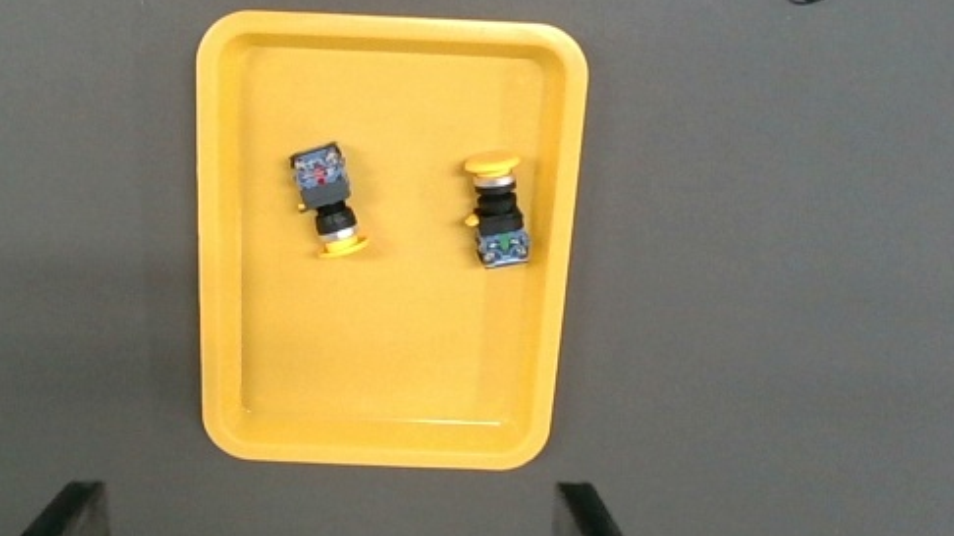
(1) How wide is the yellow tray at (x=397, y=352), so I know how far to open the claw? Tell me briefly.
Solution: Edge to edge, the yellow tray at (x=397, y=352) spans 267 mm.
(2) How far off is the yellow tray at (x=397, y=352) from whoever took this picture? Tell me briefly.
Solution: The depth of the yellow tray at (x=397, y=352) is 596 mm.
